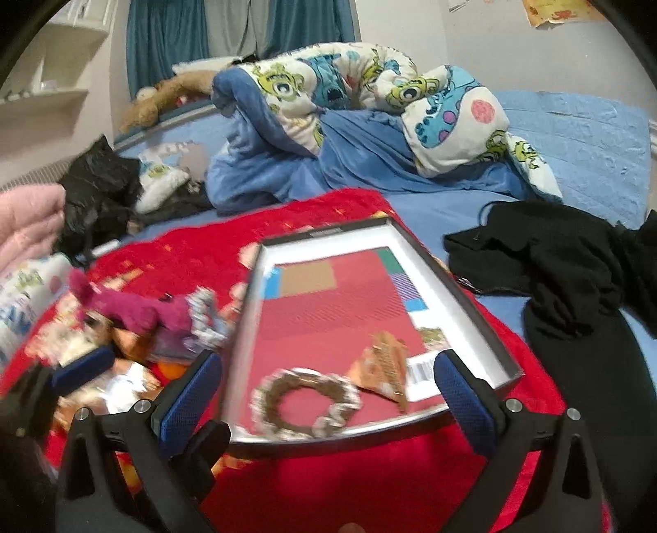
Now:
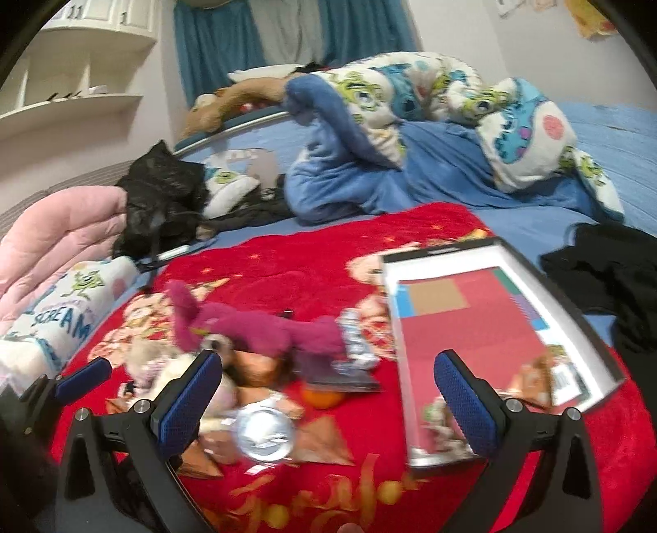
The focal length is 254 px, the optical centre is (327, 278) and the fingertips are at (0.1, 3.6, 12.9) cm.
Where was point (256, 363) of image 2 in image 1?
[126, 339]
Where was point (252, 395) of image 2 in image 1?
[121, 367]
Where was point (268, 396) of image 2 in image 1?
[131, 368]
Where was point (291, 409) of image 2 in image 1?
[148, 381]
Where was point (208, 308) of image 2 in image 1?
[99, 293]
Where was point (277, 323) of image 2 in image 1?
[143, 304]
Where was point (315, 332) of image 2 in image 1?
[171, 311]
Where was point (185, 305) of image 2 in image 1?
[79, 290]
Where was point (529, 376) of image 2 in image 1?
[367, 363]
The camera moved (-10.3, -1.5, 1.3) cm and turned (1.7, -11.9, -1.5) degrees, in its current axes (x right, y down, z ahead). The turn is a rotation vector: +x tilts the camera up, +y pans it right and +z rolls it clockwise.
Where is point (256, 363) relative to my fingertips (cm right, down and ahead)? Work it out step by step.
Same point in image 1: (126, 339)
Lens distortion: too large to triangulate
Estimated depth: about 22.9 cm
Right of the camera: about -6.8 cm
Down from the camera: about 8.2 cm
Offset = (right, down, depth) - fingertips = (-6.8, 8.2, 22.9) - (0.1, 3.6, 12.9) = (-6.9, 4.6, 10.0) cm
Between the fingers? no
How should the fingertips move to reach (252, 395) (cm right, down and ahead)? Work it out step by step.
Same point in image 1: (121, 367)
Lens distortion: too large to triangulate
Estimated depth: about 20.3 cm
Right of the camera: about -6.7 cm
Down from the camera: about 10.4 cm
Offset = (right, down, depth) - fingertips = (-6.7, 10.4, 20.3) - (0.1, 3.6, 12.9) = (-6.8, 6.8, 7.4) cm
Between the fingers? no
